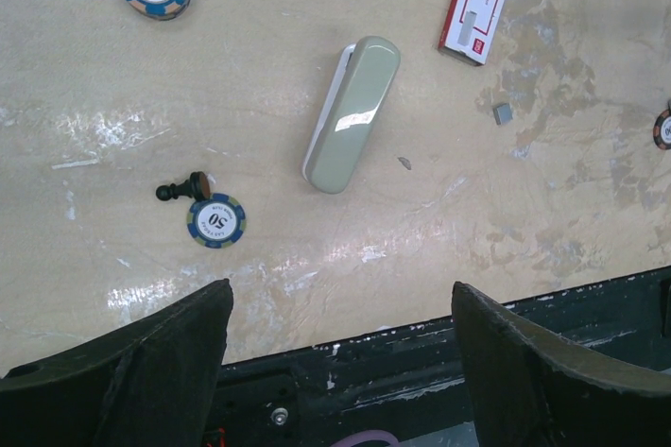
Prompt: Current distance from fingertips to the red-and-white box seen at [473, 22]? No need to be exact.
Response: 26 cm

